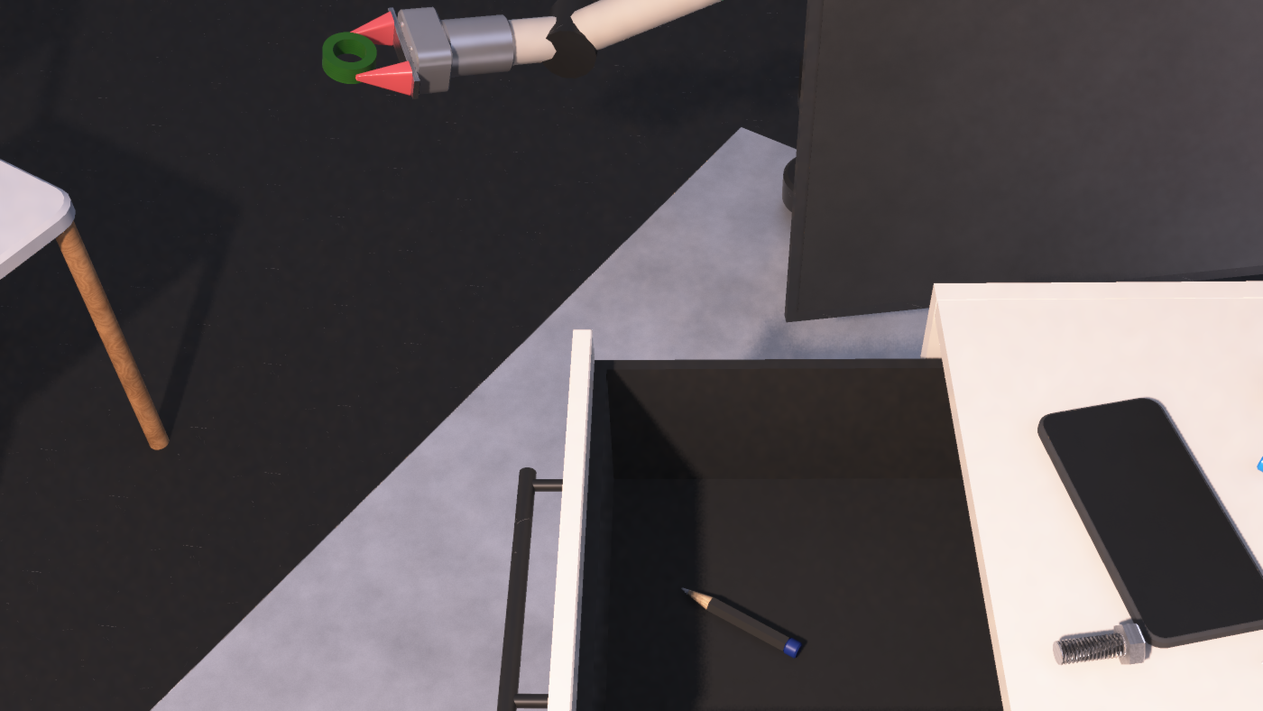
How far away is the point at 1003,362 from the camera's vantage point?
81.1 cm

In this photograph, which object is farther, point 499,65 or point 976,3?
point 499,65

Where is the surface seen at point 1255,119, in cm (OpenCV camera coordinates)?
(46.3, -17.5, 103.3)

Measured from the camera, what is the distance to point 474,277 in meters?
2.253

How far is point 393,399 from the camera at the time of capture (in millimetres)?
2082

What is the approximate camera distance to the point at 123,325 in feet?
7.230

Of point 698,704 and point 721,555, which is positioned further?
point 721,555

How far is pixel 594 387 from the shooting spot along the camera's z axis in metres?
0.865

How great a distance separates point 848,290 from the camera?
1.120 meters

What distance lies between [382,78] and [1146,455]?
2.769ft

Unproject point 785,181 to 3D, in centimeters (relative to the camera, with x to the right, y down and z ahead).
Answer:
(15.3, -17.3, 138.8)

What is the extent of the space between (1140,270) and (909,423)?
35.0 cm

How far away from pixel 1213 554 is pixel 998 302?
0.671 feet

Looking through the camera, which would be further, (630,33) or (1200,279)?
(630,33)

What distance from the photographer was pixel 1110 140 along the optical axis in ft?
3.388

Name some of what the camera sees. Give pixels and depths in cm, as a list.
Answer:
- bolt (1103,647): 66.8 cm
- pencil (747,623): 86.6 cm

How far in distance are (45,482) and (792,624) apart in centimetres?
146.2

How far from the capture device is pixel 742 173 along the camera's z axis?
56.95 inches
